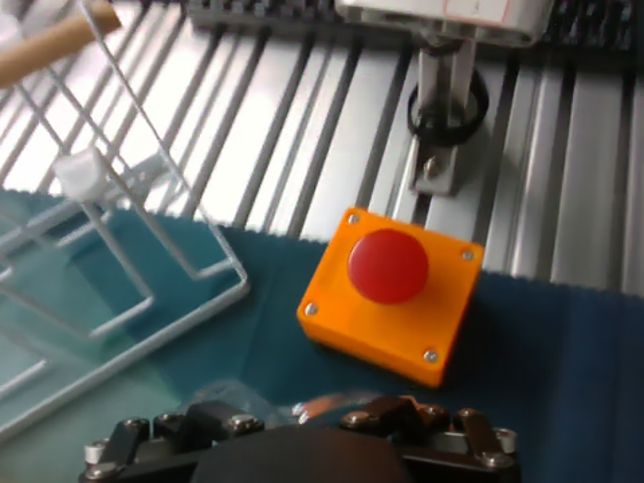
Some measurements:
The distance between the camera and pixel (98, 90) comes out to 49cm.
Between pixel (553, 442) and pixel (203, 65), the one more in the foreground is pixel (553, 442).
The camera sees pixel (168, 259) at a depth of 41cm.
Measured from the camera, pixel (192, 369) is 37cm away.
Relative to the camera, pixel (380, 42) sits at a depth of 47cm.
Seen from the camera, pixel (491, 291) lies at a depth of 37cm.
